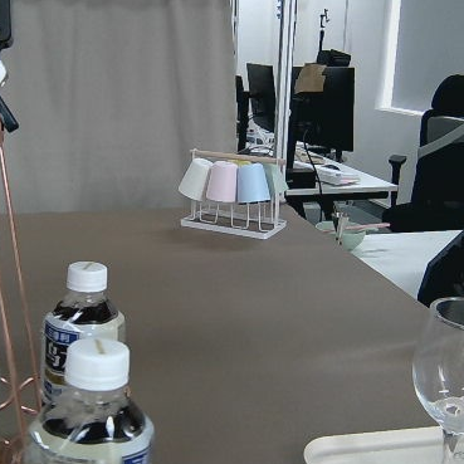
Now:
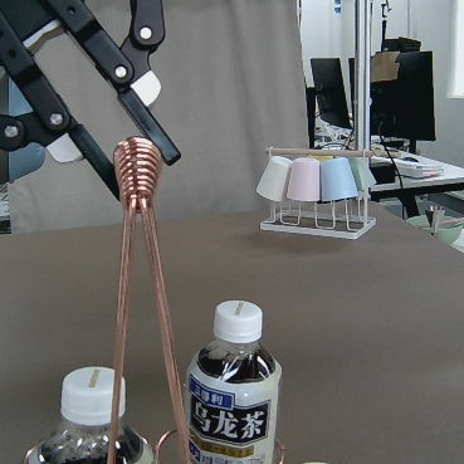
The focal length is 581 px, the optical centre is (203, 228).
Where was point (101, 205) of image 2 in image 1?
[30, 194]
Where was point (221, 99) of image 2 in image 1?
[155, 98]
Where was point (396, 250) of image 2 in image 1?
[299, 251]
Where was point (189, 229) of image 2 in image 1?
[113, 221]
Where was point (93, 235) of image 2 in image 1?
[19, 222]
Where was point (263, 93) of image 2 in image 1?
[195, 95]
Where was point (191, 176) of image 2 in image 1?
[122, 170]
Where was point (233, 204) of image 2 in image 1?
[161, 199]
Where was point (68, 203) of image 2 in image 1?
out of view
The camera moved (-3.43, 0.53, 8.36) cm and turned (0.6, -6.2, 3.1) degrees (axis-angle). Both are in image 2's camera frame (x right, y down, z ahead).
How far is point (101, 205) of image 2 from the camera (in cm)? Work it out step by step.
Match in image 1: (30, 194)
Lens distortion: small
Without the rotation = (30, 194) rotated by (-0.6, 6.2, -3.1) degrees = (95, 208)
Shift in x = 95 − 101 = -6 px, too small to triangulate
Depth by eye ≈ 203.8 cm
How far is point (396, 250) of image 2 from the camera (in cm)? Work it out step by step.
Match in image 1: (299, 251)
Lens distortion: small
Without the rotation = (299, 251) rotated by (-0.6, 6.2, -3.1) degrees = (366, 251)
Shift in x = 366 − 396 = -30 px
Pixels from centre = 366 − 203 = 163 px
Depth = (focal length × move right − pixels from centre × move ahead) / shift = (581 × (-3.43) − 163 × 8.36) / (-30) = (-1992.83 − 1362.68) / (-30) = -3355.51 / (-30) = 111.9 cm
